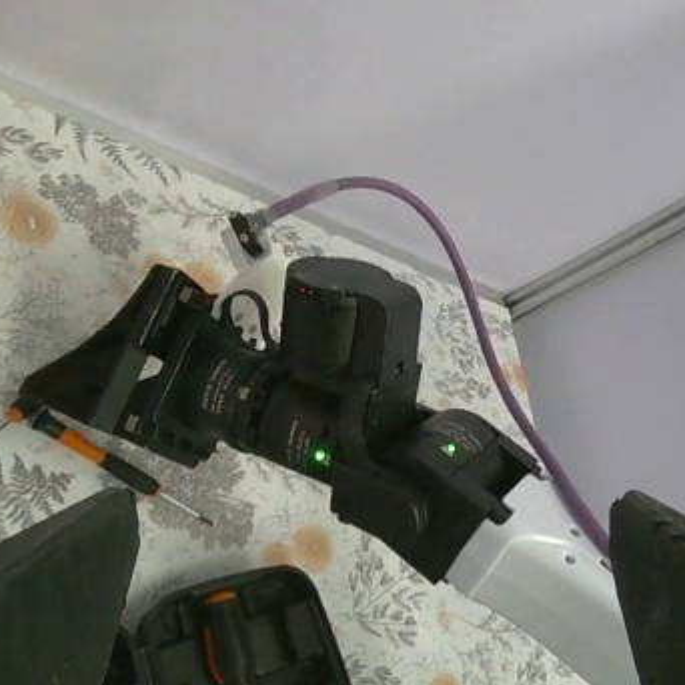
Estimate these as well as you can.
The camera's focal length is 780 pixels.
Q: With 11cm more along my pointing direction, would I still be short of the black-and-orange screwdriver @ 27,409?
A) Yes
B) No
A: A) Yes
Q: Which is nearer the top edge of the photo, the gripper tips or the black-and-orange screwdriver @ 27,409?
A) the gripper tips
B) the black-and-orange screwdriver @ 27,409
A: B) the black-and-orange screwdriver @ 27,409
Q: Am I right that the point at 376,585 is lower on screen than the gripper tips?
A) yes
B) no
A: A) yes
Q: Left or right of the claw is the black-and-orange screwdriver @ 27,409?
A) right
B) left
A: B) left
